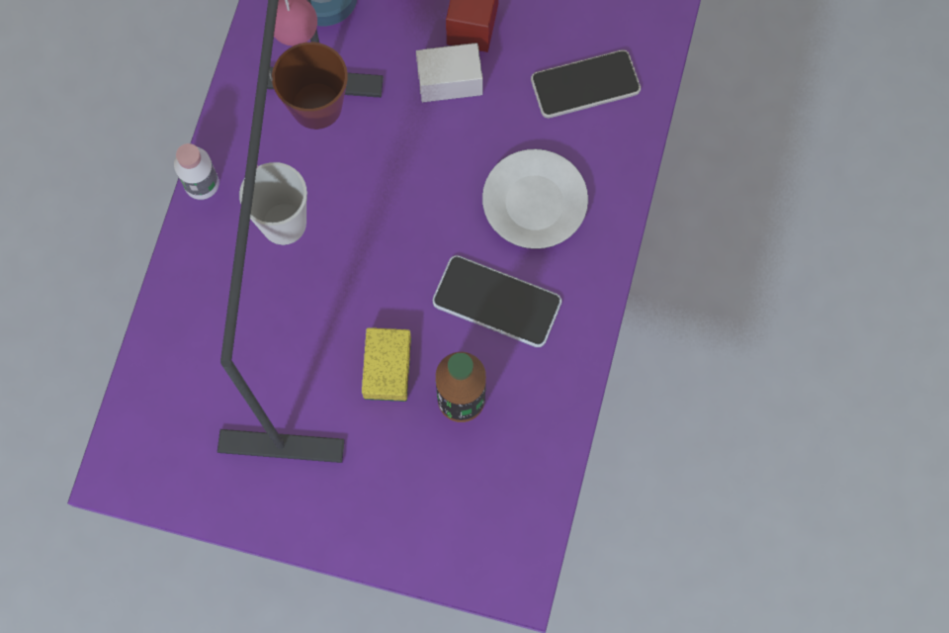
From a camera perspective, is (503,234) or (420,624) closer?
(503,234)

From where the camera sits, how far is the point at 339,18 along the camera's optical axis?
6.680ft

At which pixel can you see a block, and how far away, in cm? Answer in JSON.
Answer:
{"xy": [449, 72], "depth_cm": 197.2}

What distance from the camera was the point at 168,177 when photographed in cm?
282.9

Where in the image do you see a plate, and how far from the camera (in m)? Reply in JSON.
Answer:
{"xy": [535, 199], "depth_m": 1.975}

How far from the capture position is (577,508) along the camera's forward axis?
8.709 ft

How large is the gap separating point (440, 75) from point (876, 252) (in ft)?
3.836

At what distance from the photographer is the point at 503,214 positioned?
1.965 m

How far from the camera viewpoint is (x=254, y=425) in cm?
189.3

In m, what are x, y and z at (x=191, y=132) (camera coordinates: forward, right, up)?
(2.855, -0.550, 0.358)

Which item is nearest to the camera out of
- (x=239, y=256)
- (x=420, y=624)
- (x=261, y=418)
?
(x=239, y=256)

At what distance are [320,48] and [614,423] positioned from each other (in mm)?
1265

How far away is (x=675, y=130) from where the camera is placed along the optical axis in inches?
112.53

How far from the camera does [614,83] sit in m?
2.018

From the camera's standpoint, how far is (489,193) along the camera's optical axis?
6.444 feet

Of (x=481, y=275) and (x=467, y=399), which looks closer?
(x=467, y=399)

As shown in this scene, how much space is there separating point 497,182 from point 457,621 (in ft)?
3.138

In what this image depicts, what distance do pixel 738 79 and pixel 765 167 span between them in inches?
7.48

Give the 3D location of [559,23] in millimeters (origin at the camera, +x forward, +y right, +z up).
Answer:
(2052, 118, 409)
